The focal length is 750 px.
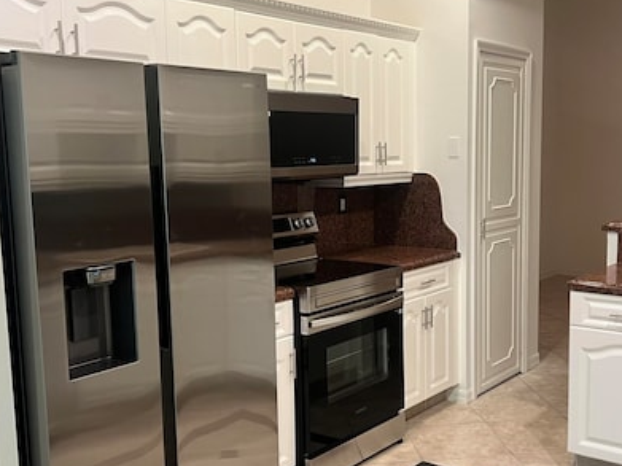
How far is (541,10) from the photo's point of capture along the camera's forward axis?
15.6ft

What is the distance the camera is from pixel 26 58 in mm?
1969

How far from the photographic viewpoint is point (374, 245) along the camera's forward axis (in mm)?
4474

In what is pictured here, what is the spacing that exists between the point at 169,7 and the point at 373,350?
1.78m

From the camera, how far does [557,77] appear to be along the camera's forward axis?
774cm

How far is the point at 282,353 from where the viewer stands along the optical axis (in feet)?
10.2

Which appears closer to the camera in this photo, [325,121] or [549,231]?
[325,121]

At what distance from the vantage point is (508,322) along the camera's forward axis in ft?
15.1

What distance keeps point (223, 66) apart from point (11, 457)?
176cm

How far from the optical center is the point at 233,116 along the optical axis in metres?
2.50

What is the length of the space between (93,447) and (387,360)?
175 centimetres

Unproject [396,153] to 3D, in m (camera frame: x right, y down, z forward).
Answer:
(0.48, -0.45, 4.18)

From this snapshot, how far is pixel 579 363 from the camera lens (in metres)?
3.15

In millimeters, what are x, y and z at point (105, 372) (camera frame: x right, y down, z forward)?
(-594, 407, 2208)

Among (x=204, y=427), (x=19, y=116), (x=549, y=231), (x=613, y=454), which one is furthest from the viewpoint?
(x=549, y=231)

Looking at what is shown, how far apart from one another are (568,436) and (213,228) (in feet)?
6.19

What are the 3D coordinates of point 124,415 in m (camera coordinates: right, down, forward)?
(-0.56, 0.55, 2.27)

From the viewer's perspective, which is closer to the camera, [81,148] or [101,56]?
[81,148]

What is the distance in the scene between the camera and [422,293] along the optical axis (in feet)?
12.8

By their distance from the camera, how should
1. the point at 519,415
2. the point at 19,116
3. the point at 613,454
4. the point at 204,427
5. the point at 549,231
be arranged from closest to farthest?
the point at 19,116
the point at 204,427
the point at 613,454
the point at 519,415
the point at 549,231

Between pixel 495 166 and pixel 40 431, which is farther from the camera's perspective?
pixel 495 166

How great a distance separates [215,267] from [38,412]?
2.27 feet

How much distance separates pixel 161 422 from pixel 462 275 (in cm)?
227
